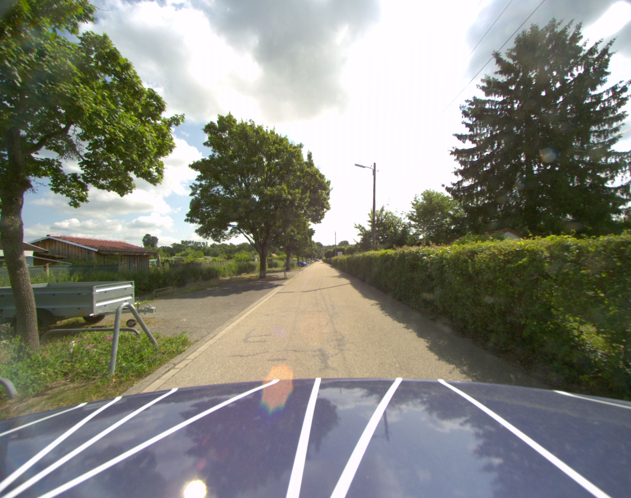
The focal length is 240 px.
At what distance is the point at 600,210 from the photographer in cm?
1244

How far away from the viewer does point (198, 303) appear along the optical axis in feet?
31.4

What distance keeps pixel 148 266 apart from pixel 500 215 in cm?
2498

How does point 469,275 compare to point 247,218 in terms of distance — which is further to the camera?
point 247,218

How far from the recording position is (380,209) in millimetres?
20927

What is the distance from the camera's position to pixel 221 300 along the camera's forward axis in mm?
9914

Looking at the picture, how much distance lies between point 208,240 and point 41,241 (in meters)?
8.22

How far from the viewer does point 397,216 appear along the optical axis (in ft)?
70.4

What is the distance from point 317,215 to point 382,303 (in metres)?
13.4

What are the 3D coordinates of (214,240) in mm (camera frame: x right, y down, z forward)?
(-8155, -658, 19599)

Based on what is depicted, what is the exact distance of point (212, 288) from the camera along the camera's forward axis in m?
14.3

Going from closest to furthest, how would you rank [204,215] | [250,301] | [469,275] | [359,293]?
[469,275]
[250,301]
[359,293]
[204,215]

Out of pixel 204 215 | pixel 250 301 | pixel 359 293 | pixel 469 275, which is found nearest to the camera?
pixel 469 275

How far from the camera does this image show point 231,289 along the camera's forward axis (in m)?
13.5

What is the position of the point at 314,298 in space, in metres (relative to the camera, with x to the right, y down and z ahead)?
(0.00, 2.01, 9.64)

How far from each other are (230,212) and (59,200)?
7.47 metres

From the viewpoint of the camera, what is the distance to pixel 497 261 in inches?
140

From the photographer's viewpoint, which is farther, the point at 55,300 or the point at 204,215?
the point at 204,215

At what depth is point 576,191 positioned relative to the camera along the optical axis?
47.8ft

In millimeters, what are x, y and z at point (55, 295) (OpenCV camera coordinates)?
(-5336, 964, 4959)

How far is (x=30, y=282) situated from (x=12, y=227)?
6.75 meters

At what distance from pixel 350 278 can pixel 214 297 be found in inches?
393

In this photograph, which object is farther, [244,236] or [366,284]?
[244,236]
